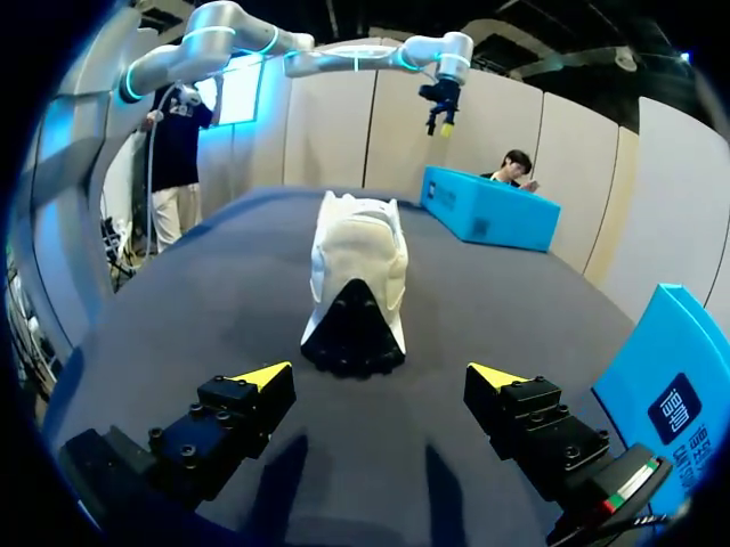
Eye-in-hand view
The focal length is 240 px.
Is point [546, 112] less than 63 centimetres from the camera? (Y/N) N.
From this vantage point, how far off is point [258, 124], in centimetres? 151.3 centimetres.
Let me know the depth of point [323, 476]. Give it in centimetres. 11.1 centimetres.
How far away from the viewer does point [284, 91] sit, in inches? 55.8 inches.
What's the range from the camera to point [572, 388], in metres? 0.179 metres.
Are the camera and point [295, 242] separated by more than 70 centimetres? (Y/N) N.
